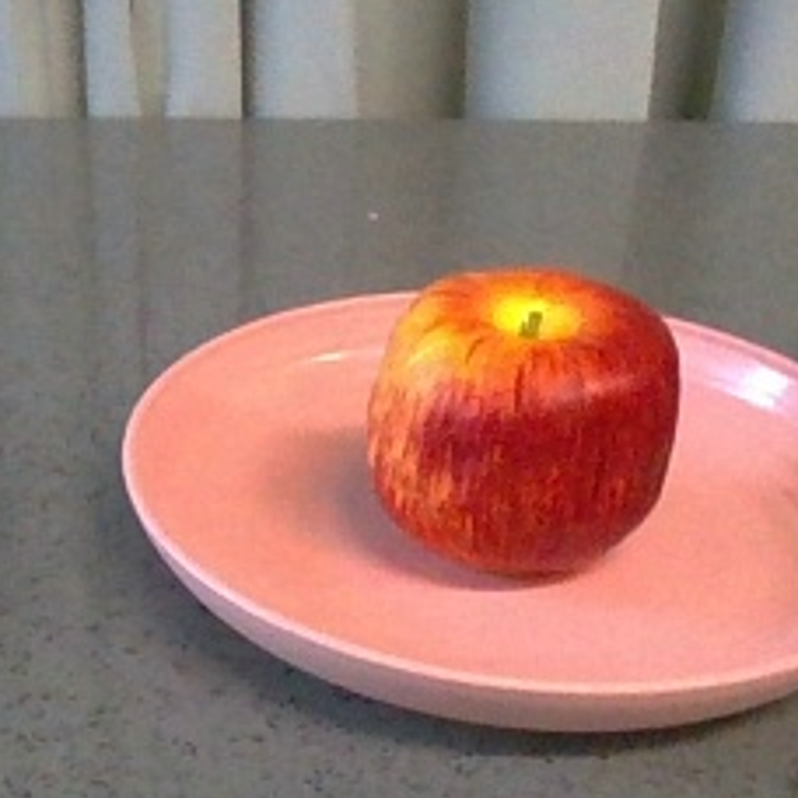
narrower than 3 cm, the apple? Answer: No.
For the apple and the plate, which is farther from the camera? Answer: The plate.
